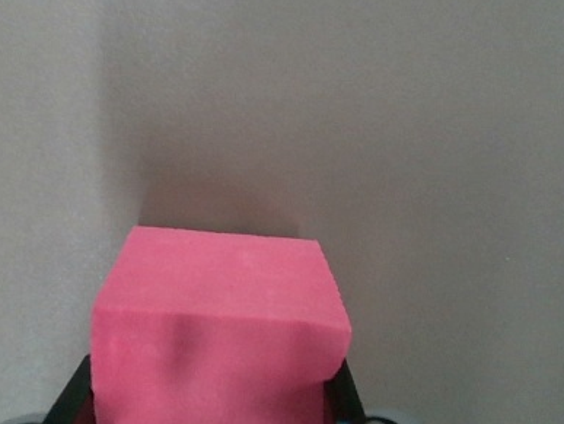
camera-to-spot at x=6, y=293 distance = 0.19 m
camera-to-spot at x=114, y=389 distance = 0.13 m
camera-to-spot at x=535, y=171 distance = 0.20 m
camera-to-spot at x=152, y=12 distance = 0.17 m
